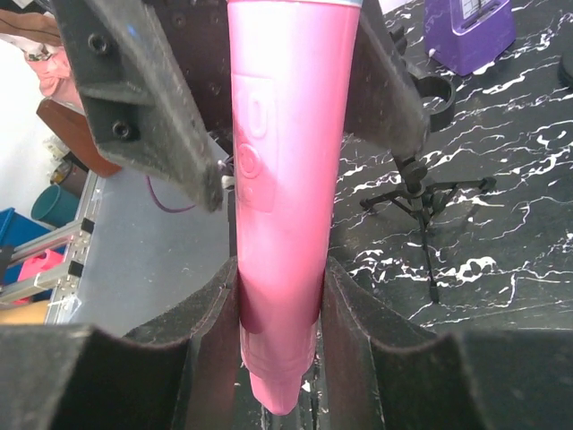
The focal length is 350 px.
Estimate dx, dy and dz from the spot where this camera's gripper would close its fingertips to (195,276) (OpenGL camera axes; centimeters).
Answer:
(-15.1, -7.6, -43.6)

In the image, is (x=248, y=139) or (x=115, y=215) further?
(x=115, y=215)

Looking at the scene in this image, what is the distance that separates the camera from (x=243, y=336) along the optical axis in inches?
5.38

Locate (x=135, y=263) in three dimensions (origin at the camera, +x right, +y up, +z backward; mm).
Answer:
(-291, -87, -673)

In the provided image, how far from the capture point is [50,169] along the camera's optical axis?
7.729 feet

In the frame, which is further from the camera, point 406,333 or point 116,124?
point 116,124

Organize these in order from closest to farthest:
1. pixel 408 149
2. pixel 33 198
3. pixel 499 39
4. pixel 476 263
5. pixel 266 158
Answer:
pixel 266 158 < pixel 408 149 < pixel 476 263 < pixel 499 39 < pixel 33 198

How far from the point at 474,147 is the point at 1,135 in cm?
264.4

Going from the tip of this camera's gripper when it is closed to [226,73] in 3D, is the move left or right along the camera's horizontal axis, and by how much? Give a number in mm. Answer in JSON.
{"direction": "left", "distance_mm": 24}

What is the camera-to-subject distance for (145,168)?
12.1 cm

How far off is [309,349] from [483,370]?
115 millimetres

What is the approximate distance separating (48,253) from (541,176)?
0.96m

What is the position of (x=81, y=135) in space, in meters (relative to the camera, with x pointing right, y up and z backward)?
(-0.465, 0.188, -0.789)

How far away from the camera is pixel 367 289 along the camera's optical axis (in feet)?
1.45

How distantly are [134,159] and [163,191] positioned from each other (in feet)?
2.14

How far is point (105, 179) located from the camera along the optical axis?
88.0cm

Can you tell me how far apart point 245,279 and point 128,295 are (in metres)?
0.60

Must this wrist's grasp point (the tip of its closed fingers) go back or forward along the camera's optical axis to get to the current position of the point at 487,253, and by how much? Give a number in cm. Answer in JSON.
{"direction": "forward", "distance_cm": 24.6}

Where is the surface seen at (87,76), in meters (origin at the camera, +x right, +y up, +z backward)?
(-0.069, 0.049, -0.120)

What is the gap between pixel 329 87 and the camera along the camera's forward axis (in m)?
0.09

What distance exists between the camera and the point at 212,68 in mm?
145

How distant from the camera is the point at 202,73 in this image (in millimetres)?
145

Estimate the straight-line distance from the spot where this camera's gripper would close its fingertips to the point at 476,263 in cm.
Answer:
33.0

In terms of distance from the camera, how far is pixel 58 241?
81.7 cm

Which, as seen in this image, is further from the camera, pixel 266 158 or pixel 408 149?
pixel 408 149

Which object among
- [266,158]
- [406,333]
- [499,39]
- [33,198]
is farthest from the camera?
[33,198]

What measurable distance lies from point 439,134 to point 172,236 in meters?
0.49
